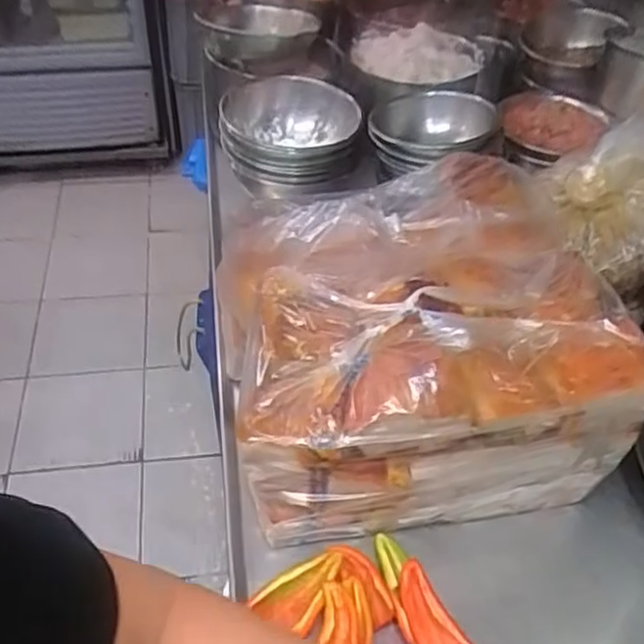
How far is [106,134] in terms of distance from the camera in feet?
8.389

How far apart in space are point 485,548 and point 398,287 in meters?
0.271

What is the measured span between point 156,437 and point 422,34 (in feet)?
3.852

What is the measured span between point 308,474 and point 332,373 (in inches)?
3.00

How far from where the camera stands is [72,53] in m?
2.441

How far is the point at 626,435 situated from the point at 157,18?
2.443 meters

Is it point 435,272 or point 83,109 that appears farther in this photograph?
point 83,109

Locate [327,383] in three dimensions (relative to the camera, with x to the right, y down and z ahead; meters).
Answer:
(0.004, 0.045, 0.504)

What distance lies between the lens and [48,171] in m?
2.538

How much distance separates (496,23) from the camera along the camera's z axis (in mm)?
1238

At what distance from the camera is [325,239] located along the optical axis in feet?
1.840

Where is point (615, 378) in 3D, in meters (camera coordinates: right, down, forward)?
(0.217, 0.042, 0.508)

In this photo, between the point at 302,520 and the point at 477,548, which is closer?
the point at 302,520

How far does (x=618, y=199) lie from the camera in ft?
2.319

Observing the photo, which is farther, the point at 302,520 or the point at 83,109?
the point at 83,109

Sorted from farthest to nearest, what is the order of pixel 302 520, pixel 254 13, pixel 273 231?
pixel 254 13, pixel 273 231, pixel 302 520

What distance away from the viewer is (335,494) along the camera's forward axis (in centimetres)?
51.3

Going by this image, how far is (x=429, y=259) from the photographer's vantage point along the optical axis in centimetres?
55.1

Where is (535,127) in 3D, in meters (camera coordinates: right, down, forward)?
(0.278, -0.252, 0.906)

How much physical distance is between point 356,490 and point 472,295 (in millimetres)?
178

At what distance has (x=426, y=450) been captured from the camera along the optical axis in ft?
1.628

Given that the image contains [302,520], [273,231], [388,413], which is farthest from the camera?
[273,231]

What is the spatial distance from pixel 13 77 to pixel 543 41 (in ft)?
6.330
